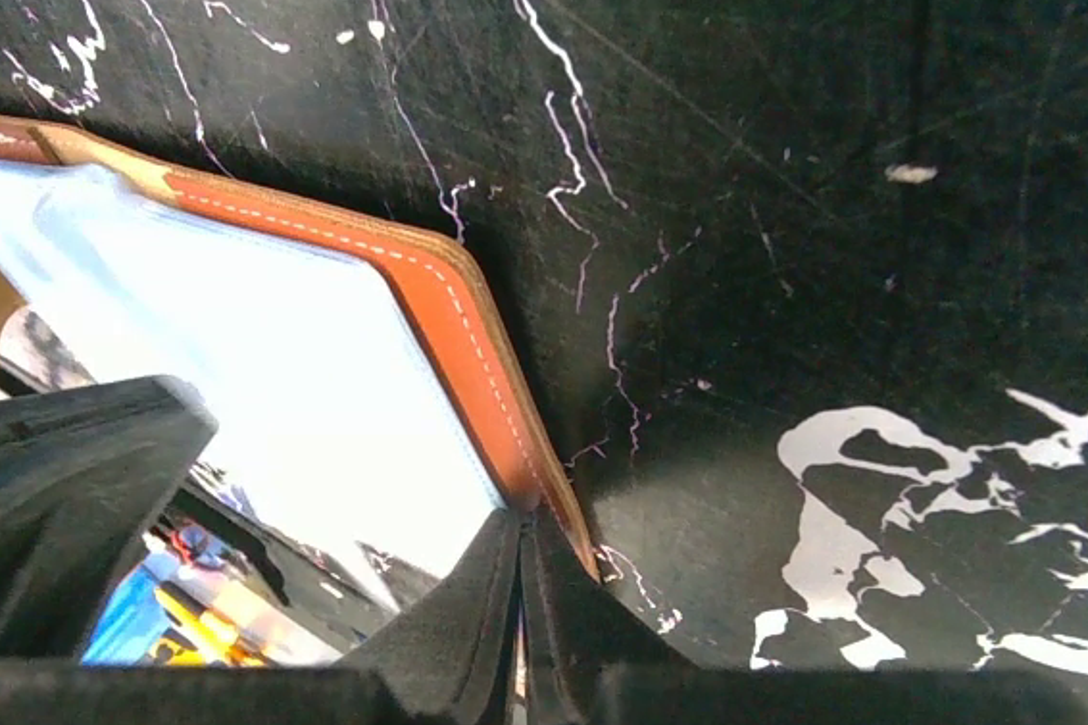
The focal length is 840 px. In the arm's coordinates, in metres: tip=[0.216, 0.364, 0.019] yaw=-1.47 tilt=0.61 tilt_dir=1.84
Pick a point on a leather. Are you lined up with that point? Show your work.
Leather: at (423, 264)
Going straight down, the gripper lands at: (534, 498)
Error right in the image ≈ -0.013 m
Error up in the image ≈ 0.058 m
Image right, in the arm's axes = (cos(yaw), sin(yaw)) = (cos(-1.47), sin(-1.47)) = (0.101, -0.995)
Image up, in the arm's axes = (-sin(yaw), cos(yaw)) = (0.995, 0.101)
Move = error right × image right + error up × image up = -0.013 × (0.101, -0.995) + 0.058 × (0.995, 0.101) = (0.056, 0.019) m
New position = tip + move = (0.216, 0.364) + (0.056, 0.019) = (0.272, 0.383) m
Distance to move = √(0.056² + 0.019²) = 0.059 m
Lined up (within 0.02 m)? 0.059 ≥ 0.02, so no
